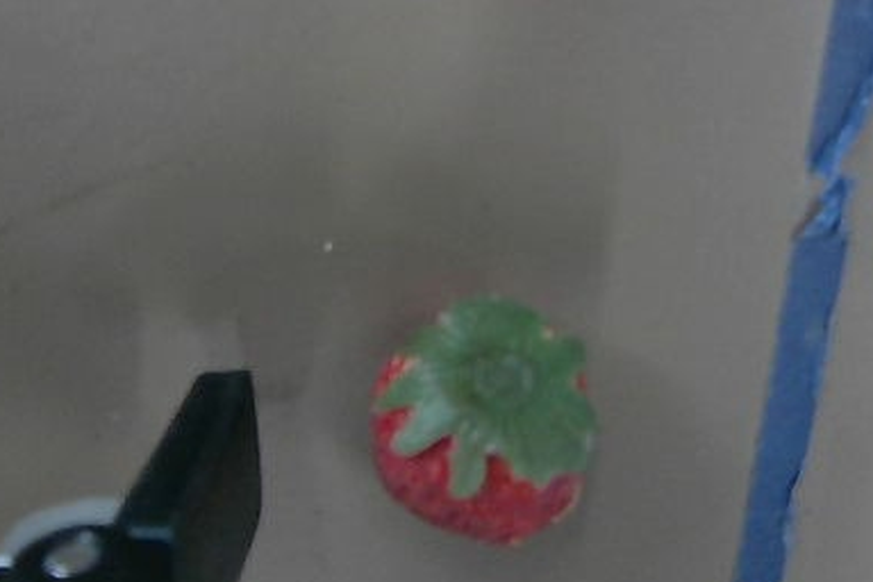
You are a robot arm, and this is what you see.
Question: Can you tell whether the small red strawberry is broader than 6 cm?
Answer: no

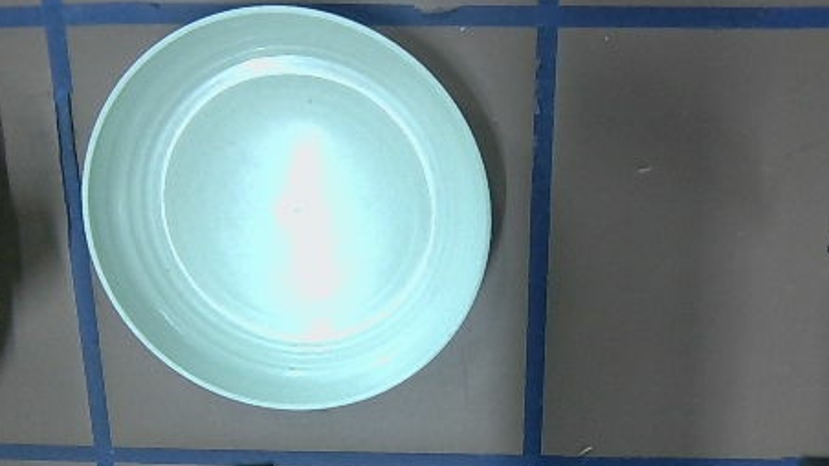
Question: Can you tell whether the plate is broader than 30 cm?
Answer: no

